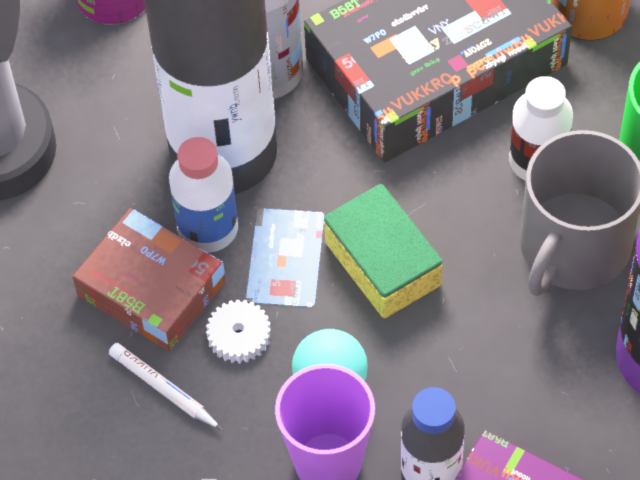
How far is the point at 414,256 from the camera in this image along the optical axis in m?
1.621

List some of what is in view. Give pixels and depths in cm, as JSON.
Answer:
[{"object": "box", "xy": [149, 278], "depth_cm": 162.6}, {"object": "mug", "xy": [584, 197], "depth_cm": 168.5}]

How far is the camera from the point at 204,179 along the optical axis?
1.599 metres

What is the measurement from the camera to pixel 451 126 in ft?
5.661

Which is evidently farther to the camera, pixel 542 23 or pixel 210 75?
pixel 542 23

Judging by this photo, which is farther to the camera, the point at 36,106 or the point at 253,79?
the point at 36,106

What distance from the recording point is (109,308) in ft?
5.366

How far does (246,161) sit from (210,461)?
0.802ft

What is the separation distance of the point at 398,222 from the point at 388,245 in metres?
0.022

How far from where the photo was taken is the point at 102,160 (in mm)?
1720

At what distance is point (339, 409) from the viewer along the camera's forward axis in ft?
5.105

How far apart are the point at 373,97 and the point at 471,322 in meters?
0.197

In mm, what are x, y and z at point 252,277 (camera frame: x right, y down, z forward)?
(-53, 30, 1660)

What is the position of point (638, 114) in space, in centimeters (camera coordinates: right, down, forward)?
(24.3, -9.6, 160.5)

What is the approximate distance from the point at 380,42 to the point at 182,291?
0.266 meters

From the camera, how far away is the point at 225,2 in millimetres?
1495

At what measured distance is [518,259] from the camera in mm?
1663
